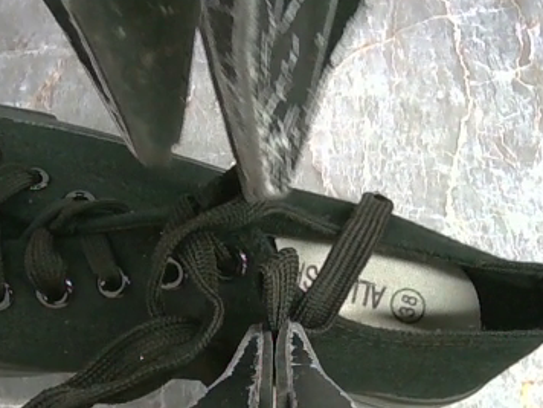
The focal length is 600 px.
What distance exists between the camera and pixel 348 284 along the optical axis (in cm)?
16.0

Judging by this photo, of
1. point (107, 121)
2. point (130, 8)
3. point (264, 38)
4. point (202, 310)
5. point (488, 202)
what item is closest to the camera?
point (264, 38)

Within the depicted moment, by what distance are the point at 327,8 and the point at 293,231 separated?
3.10 inches

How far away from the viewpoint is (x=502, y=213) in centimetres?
25.9

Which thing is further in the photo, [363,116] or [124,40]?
[363,116]

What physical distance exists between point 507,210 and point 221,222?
0.520 feet

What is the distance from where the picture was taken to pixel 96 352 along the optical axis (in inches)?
6.49

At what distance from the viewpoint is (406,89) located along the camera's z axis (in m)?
0.274

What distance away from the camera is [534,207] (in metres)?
0.264

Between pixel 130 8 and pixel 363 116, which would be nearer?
pixel 130 8

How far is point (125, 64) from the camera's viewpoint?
5.32 inches

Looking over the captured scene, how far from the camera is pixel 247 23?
10.2 centimetres

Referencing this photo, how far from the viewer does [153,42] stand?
14.1 centimetres

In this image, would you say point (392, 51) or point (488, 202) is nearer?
point (488, 202)

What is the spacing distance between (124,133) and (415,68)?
174 mm

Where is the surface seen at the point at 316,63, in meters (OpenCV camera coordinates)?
(0.009, -0.029, 0.126)

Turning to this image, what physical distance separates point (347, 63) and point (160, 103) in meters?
0.144

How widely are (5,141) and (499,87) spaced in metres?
0.216

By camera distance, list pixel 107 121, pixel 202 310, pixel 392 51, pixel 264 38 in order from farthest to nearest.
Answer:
1. pixel 392 51
2. pixel 107 121
3. pixel 202 310
4. pixel 264 38

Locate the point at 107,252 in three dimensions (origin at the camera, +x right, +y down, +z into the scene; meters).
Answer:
(-0.046, 0.014, 0.167)

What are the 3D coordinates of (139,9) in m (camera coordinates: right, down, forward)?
(-0.029, -0.042, 0.135)

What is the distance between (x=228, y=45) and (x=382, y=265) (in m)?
0.128

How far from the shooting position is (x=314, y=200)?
7.95 inches
